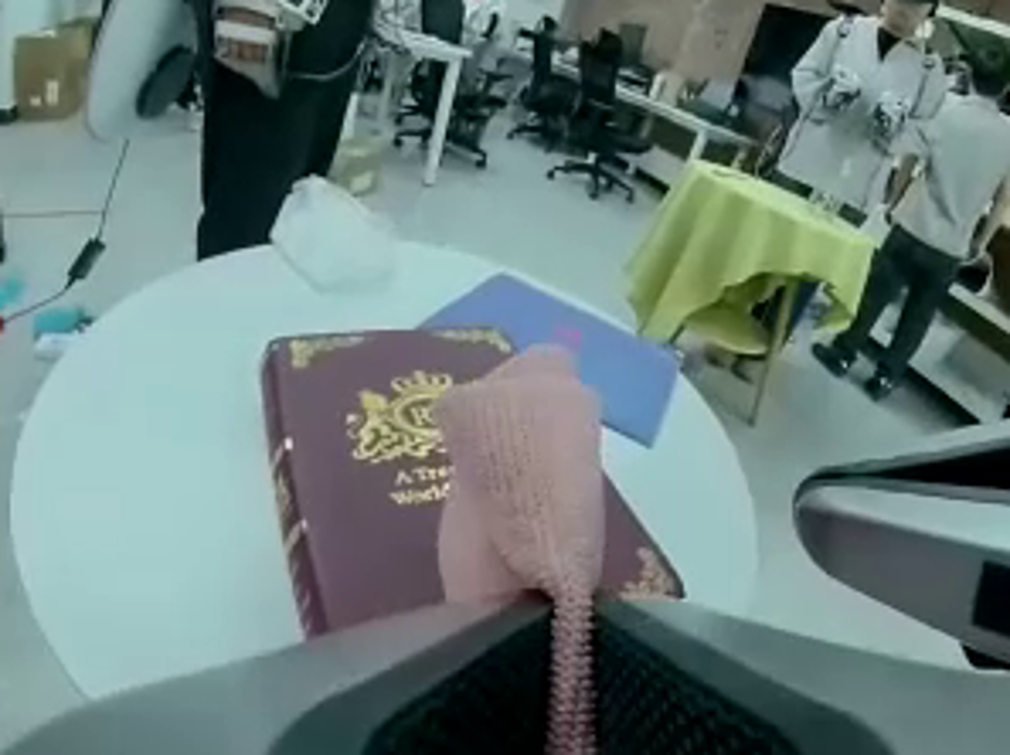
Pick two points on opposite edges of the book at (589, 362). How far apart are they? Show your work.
True size ≈ 21.2 cm
Edge pixels: (459, 297), (669, 402)
Apparent size = sqrt((669 - 459)^2 + (402 - 297)^2) = 235 px
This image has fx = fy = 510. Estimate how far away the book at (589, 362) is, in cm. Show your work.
Distance from the camera = focal length * true size / apparent size = 510 * 21.2 / 235 = 46.0 cm
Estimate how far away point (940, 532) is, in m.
0.10
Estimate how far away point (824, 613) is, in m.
1.14
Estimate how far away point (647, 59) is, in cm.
432.1
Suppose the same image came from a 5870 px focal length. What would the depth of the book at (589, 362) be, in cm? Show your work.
Distance from the camera = focal length * true size / apparent size = 5870 * 21.2 / 235 = 529.5 cm
